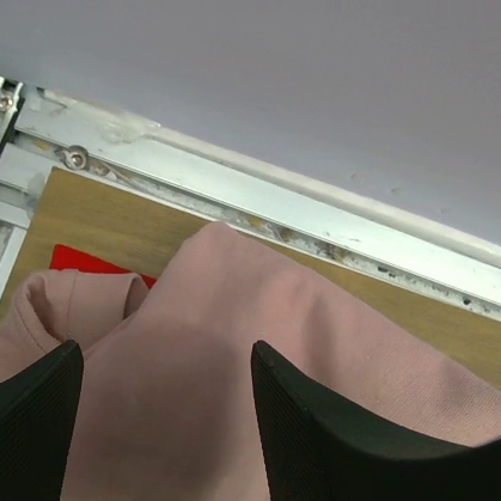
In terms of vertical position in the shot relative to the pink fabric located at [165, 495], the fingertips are further up.
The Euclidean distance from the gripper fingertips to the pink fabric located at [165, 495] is 5.0 cm.
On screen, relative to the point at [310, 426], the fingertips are higher.
